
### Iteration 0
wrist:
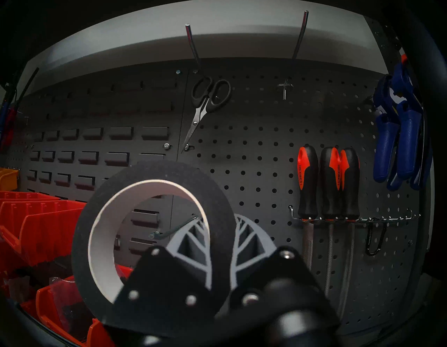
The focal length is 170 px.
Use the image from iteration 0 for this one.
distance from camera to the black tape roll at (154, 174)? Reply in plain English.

I'd estimate 11.4 cm.


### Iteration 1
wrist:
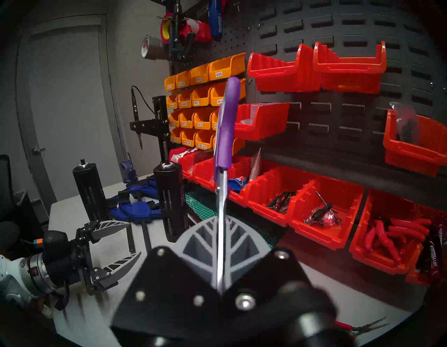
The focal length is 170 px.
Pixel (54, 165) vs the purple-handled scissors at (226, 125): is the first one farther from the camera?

yes

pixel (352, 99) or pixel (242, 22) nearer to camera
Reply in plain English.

Pixel (352, 99) is nearer.

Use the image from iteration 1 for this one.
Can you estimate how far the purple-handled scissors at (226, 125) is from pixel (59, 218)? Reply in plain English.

I'd say 71.7 cm.

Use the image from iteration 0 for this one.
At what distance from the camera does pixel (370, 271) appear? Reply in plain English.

Looks like 22.6 cm.

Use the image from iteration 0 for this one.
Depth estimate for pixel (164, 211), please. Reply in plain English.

Approximately 28.2 cm.

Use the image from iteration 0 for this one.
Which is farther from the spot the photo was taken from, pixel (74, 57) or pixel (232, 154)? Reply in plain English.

Pixel (74, 57) is deeper.

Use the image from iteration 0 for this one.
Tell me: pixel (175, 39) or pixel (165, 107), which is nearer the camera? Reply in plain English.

Pixel (165, 107) is nearer.

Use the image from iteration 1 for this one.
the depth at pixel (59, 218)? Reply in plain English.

Estimated at 50.4 cm.

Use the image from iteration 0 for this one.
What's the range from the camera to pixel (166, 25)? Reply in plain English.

47.9 cm from the camera.

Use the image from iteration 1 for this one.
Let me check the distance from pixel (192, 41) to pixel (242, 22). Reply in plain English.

Estimated: 16.2 cm.

